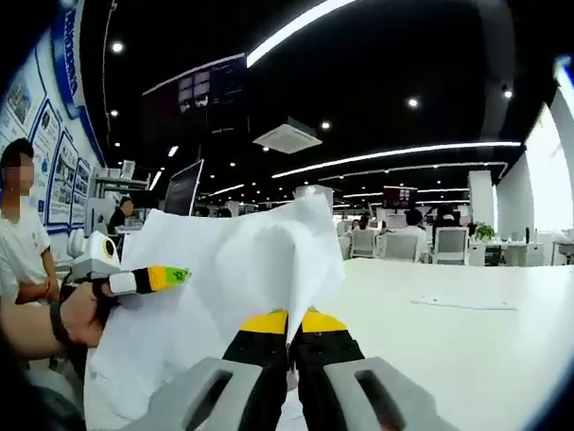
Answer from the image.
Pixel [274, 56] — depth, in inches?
About 73.7 in

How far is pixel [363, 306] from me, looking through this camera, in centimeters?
About 37.3 cm

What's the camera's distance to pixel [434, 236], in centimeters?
About 187.1 cm

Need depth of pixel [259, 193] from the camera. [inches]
About 230.9 in

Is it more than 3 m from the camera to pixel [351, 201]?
Yes

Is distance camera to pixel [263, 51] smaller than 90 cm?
No

